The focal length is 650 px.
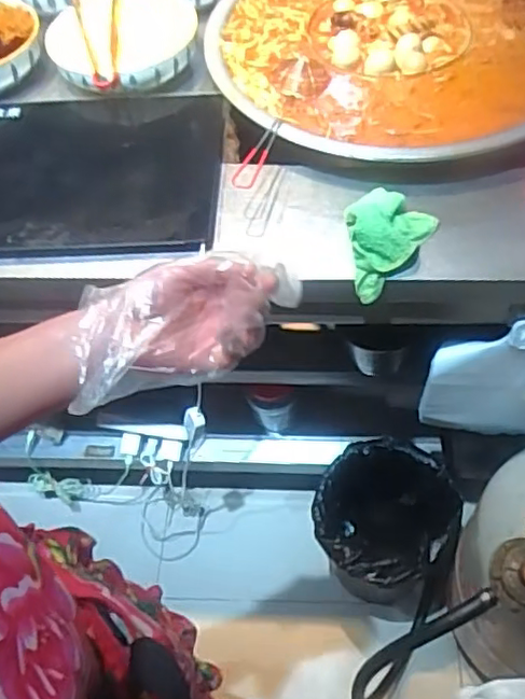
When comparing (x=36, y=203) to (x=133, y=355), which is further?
(x=36, y=203)

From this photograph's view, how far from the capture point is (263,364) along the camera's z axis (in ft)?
3.600

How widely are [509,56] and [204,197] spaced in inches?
19.73

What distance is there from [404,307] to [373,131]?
23.9 cm

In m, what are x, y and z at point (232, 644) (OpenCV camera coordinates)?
(-0.056, 0.575, 1.306)

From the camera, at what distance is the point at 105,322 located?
46.0cm

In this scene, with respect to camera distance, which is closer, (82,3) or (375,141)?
(375,141)

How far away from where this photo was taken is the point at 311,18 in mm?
966

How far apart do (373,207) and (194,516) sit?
0.895 m

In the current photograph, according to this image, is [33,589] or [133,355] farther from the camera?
[133,355]

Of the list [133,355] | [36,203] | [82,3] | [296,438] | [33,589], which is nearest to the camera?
[33,589]

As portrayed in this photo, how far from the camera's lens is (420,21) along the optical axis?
941mm

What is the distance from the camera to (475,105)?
34.01 inches

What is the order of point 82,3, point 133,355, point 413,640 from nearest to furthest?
point 133,355
point 413,640
point 82,3

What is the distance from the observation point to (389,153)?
80.7 cm

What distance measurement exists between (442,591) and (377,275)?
2.108 feet

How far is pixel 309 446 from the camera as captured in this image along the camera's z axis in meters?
1.297

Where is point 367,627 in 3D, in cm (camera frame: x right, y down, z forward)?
(20.6, 54.1, 128.7)

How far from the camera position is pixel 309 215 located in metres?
0.832

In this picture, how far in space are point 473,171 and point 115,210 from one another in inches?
18.41

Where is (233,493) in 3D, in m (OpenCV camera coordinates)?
(-0.061, 0.316, 1.456)

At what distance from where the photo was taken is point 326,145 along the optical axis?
842mm

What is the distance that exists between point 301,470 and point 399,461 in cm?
20.5
